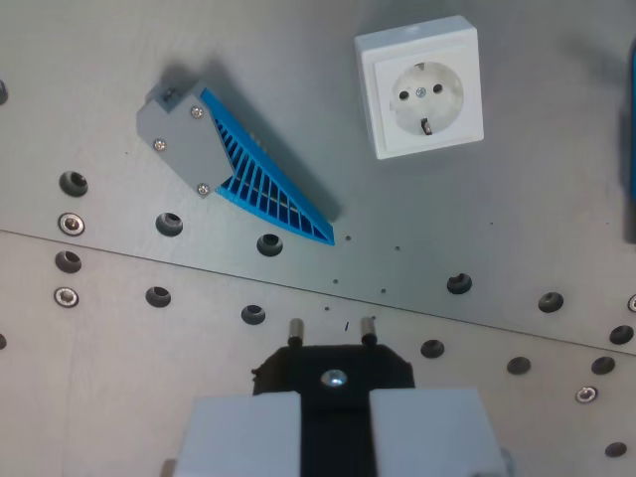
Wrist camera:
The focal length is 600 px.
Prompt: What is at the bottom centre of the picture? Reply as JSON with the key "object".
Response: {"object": "robot gripper"}

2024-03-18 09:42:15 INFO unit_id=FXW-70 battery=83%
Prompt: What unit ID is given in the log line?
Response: FXW-70

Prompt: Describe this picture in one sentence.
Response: A gripper reaches over a metal surface dotted with holes, on which lie a white item with a round recess and a blue slatted piece attached to a grey block.

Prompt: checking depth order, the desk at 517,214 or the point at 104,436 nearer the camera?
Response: the desk at 517,214

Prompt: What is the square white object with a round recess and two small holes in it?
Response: It is a power socket.

